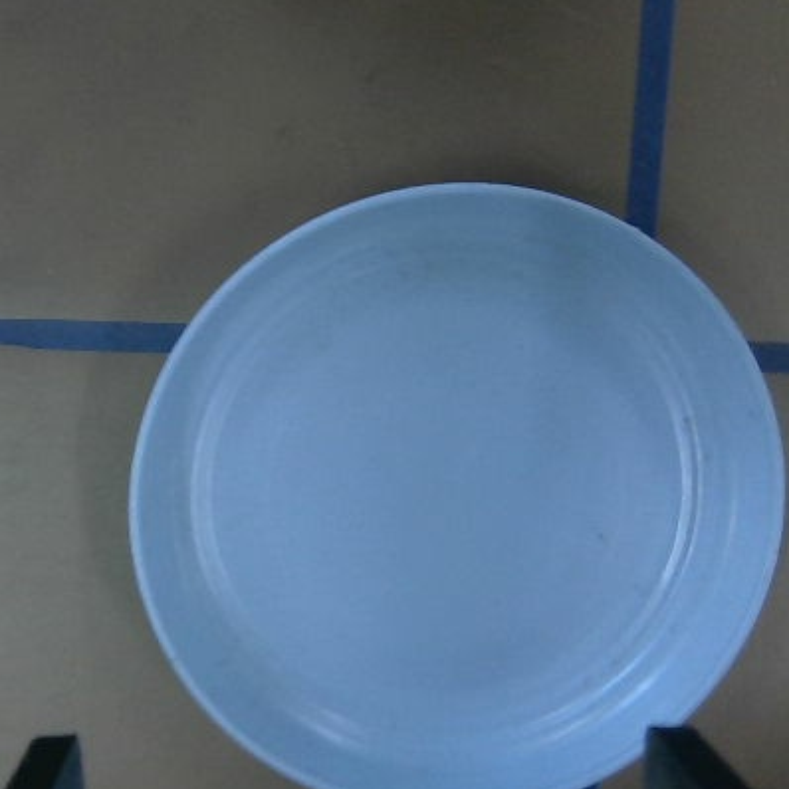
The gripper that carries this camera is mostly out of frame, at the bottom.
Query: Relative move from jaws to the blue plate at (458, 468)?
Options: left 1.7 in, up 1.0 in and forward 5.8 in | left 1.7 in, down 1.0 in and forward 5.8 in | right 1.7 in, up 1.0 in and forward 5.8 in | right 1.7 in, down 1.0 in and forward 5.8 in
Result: right 1.7 in, up 1.0 in and forward 5.8 in
